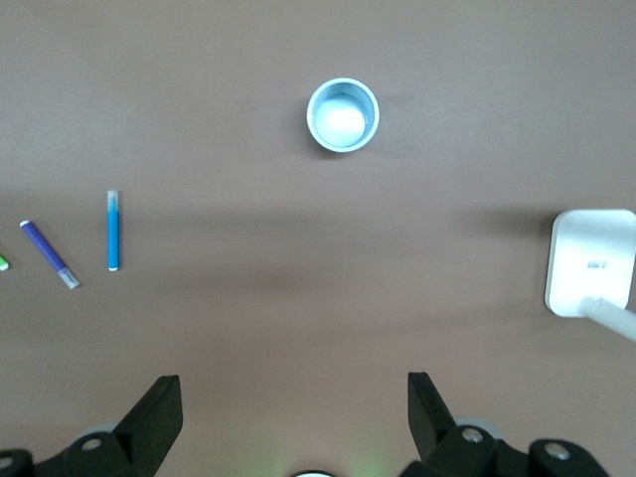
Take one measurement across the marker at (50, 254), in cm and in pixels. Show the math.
Real size ≈ 13.2 cm
Edges: (23, 220), (75, 286)
Size in the image = √((75 − 23)² + (286 − 220)²) = 84 px
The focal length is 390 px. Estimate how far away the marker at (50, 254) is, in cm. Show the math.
Depth = focal length × real size / size in the image = 390 × 13.2 / 84 = 61.3 cm
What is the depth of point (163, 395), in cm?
13.3
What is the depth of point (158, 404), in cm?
12.8
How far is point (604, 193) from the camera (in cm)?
57.6
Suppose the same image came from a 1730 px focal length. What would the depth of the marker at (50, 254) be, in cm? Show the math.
Depth = focal length × real size / size in the image = 1730 × 13.2 / 84 = 271.9 cm
